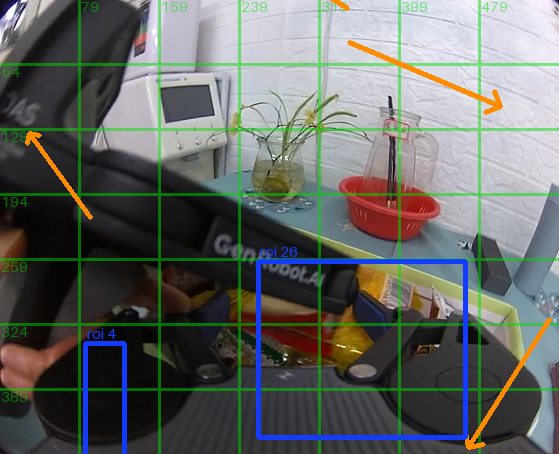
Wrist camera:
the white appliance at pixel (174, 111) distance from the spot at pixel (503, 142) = 0.726 meters
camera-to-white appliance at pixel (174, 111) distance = 0.544 meters
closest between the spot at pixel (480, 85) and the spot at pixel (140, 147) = the spot at pixel (480, 85)
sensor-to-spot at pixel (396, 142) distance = 0.397 meters
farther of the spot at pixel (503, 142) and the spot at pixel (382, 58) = the spot at pixel (382, 58)
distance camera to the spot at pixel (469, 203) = 0.431 meters
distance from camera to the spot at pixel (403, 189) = 0.431 meters
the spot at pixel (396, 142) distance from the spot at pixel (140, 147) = 0.604 meters
